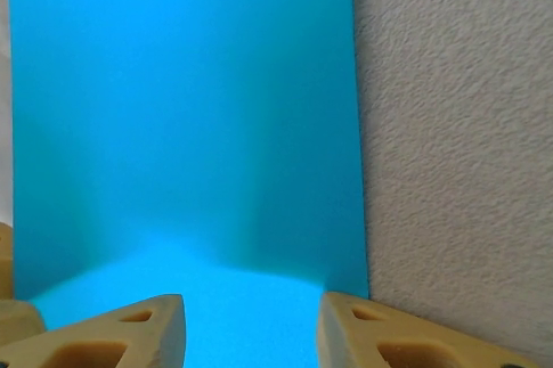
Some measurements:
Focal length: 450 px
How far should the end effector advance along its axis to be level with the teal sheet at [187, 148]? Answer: 1.9 cm.
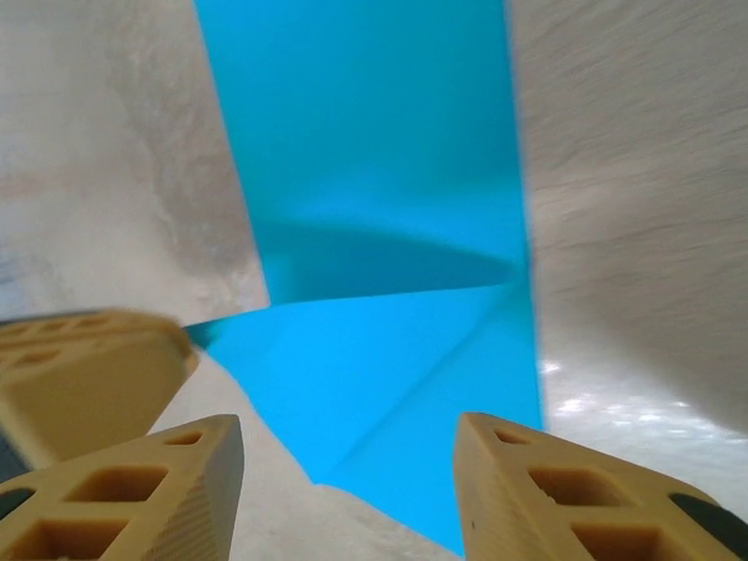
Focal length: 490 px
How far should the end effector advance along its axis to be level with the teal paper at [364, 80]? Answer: 5.9 cm.
